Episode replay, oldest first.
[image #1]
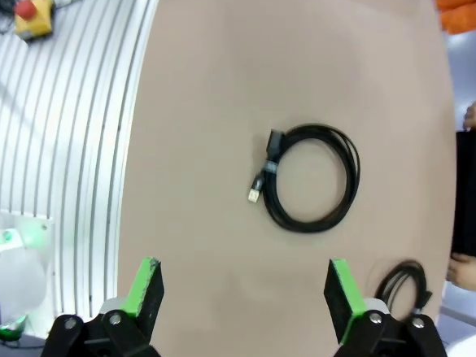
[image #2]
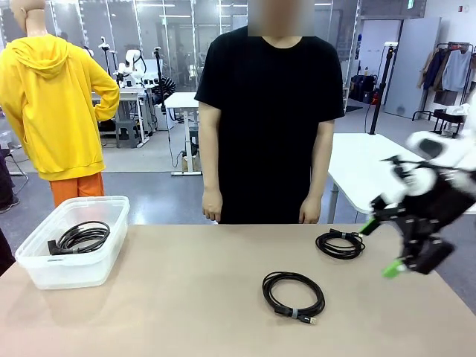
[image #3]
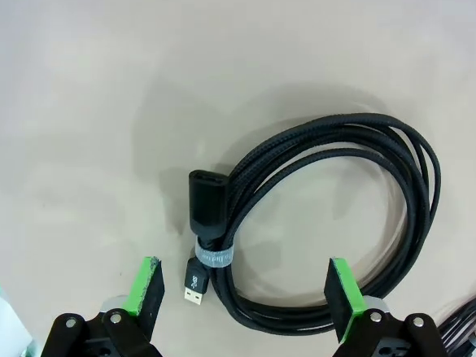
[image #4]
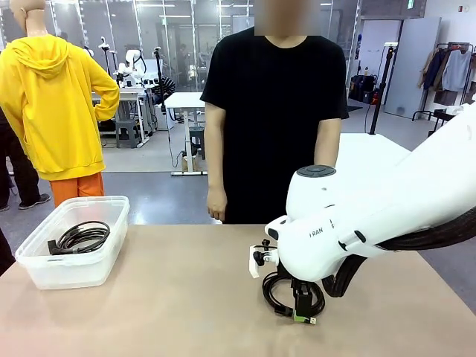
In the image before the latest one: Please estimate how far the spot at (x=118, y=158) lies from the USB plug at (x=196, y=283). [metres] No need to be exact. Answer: 0.09m
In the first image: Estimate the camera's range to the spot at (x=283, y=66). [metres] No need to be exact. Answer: 0.41m
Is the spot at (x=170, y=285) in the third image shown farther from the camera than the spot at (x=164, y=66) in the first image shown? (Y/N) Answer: N
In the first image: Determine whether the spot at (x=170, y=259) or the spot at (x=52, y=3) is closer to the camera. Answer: the spot at (x=170, y=259)
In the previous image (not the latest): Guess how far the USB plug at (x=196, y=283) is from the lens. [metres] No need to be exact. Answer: 0.17m
